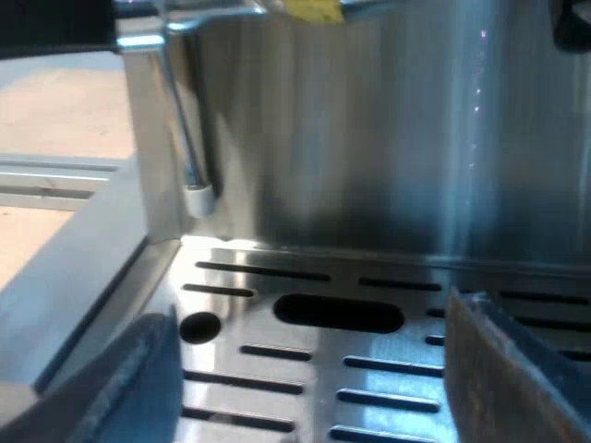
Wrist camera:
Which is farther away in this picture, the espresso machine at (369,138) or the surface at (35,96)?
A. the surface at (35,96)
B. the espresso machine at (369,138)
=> A
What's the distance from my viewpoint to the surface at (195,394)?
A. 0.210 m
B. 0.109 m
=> A
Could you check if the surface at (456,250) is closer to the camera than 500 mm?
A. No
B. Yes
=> B
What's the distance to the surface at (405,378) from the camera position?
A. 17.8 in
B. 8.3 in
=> B
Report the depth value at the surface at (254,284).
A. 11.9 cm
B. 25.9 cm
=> B
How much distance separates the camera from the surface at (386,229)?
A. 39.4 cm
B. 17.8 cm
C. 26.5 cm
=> C
